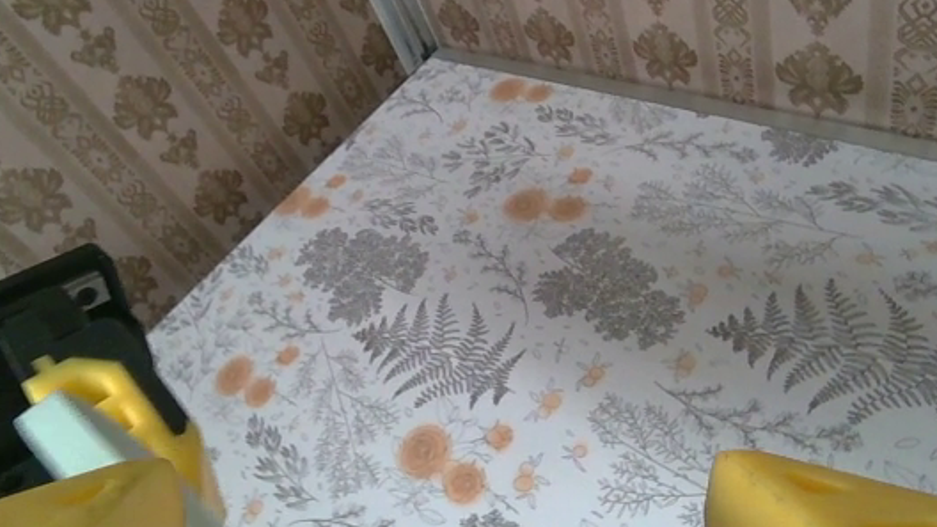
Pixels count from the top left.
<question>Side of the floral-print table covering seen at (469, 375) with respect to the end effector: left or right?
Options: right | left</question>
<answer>right</answer>
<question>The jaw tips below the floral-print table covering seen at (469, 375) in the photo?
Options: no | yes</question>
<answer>yes</answer>
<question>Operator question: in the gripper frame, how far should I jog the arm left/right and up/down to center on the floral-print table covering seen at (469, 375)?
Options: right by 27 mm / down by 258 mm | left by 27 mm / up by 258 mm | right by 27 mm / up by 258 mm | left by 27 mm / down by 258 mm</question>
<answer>right by 27 mm / down by 258 mm</answer>
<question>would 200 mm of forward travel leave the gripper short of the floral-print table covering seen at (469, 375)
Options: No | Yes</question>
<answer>Yes</answer>
